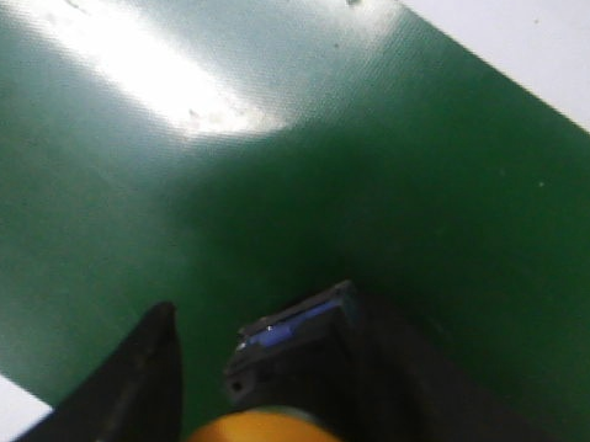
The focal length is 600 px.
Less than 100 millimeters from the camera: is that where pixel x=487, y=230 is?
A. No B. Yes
A.

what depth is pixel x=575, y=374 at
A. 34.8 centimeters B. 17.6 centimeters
B.

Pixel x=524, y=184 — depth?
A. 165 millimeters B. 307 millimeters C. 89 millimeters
A.

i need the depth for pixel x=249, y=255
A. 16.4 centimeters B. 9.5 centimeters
A.

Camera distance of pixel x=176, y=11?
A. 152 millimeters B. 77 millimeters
A.

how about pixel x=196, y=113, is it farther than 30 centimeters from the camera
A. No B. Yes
A.

